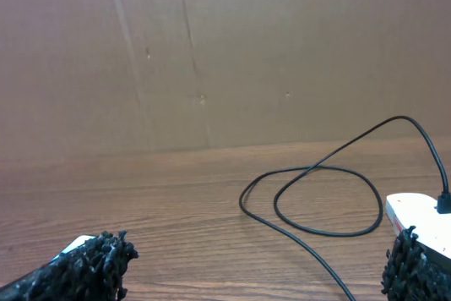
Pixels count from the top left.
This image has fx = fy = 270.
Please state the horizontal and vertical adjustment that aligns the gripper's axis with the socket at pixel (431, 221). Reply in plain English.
The alignment correction needed for the socket at pixel (431, 221) in the end effector's frame is 0.173 m to the right and 0.111 m down.

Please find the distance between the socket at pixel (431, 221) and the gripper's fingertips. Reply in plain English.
The socket at pixel (431, 221) lies roughly 0.255 m from the fingertips.

